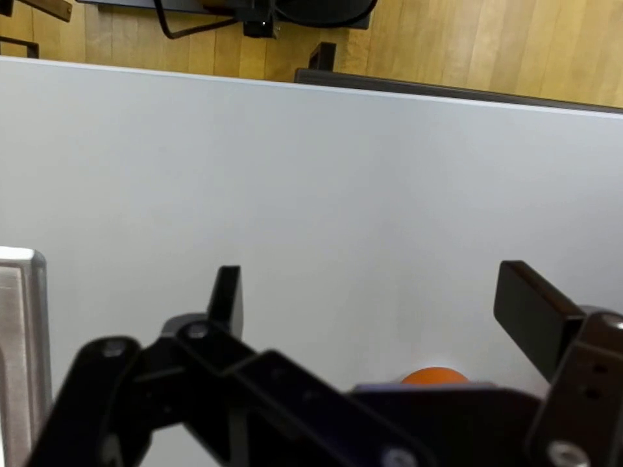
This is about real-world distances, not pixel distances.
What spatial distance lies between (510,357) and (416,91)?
186mm

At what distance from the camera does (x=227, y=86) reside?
0.873 feet

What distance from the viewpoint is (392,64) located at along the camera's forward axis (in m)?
1.185

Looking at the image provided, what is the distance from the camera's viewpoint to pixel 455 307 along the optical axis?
31.6cm

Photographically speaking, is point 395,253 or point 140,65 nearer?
point 395,253

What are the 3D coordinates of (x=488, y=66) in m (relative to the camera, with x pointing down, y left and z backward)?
(-0.416, -0.439, -1.206)

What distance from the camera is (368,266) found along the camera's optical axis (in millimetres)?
303

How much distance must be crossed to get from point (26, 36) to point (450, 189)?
3.765ft

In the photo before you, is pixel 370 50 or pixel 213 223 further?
pixel 370 50

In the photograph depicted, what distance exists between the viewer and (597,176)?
11.76 inches

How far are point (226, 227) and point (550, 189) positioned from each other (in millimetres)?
199

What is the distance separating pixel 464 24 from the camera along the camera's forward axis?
1.173 metres

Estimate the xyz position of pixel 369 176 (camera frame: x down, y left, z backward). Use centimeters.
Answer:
(-3.5, -3.5, -28.8)

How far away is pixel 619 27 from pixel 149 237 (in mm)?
1354

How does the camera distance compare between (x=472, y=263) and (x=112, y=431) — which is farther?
(x=472, y=263)

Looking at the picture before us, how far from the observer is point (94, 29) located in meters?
1.062

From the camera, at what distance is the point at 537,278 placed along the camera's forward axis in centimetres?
14.7

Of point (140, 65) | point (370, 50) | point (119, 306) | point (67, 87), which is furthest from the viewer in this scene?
point (370, 50)

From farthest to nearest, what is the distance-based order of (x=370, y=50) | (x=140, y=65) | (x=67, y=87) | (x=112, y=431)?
1. (x=370, y=50)
2. (x=140, y=65)
3. (x=67, y=87)
4. (x=112, y=431)

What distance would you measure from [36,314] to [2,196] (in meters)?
0.077

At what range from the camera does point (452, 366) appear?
32.7cm

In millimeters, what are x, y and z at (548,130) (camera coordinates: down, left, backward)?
(-61, -139, -289)

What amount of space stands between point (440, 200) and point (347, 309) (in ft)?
0.295
